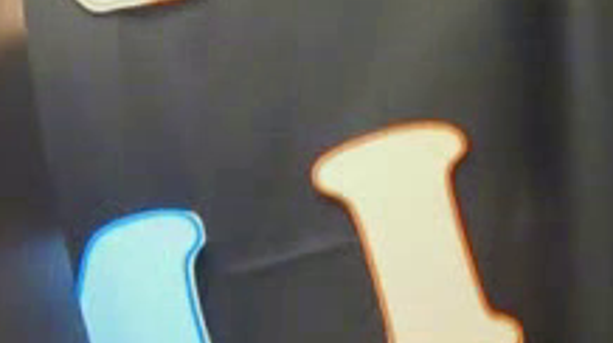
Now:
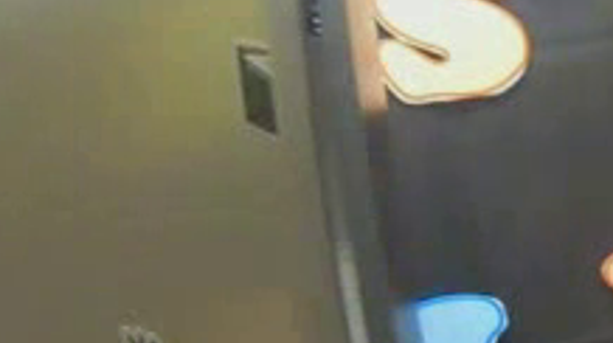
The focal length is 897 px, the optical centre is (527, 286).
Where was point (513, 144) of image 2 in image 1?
[212, 47]
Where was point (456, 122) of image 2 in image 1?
[149, 27]
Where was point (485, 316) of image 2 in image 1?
[181, 232]
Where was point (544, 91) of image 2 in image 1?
out of view
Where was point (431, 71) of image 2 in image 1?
out of view
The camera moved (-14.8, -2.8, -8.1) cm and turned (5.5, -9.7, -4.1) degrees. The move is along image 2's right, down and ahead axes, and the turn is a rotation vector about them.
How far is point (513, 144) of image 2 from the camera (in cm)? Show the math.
Same point in image 1: (212, 47)
Lens distortion: too large to triangulate
Estimated depth: about 104.3 cm
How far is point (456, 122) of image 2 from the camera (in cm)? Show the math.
Same point in image 1: (149, 27)
Lens distortion: too large to triangulate
Estimated depth: about 102.9 cm
